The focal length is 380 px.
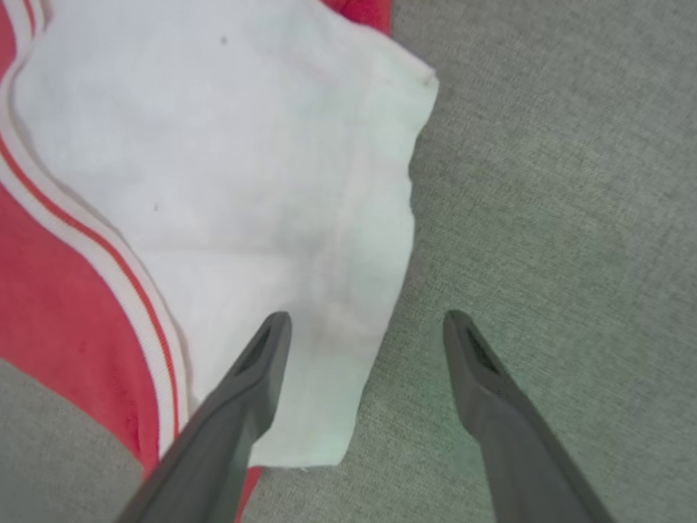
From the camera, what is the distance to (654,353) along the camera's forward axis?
12.6 centimetres

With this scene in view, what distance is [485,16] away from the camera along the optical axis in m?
0.125

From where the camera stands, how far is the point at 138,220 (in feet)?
0.431

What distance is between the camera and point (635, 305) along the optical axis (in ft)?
0.410

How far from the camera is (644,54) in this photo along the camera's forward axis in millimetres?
122

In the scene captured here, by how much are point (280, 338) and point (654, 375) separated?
0.129 metres

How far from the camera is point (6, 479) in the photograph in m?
0.182

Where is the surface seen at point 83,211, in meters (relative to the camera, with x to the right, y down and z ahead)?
(-0.095, -0.018, 0.134)

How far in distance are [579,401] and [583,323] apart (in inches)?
1.11

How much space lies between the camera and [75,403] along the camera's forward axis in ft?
0.492

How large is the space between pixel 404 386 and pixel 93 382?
12.1 cm

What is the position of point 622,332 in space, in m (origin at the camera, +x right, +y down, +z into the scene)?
(0.094, 0.025, 0.126)

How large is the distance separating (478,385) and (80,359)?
148 mm

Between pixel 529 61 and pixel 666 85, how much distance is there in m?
0.048

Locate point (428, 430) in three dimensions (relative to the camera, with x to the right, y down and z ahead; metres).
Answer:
(0.030, 0.064, 0.142)

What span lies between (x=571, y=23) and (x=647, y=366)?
0.398ft

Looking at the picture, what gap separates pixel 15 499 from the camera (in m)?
0.184

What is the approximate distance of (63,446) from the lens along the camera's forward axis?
16.9 cm
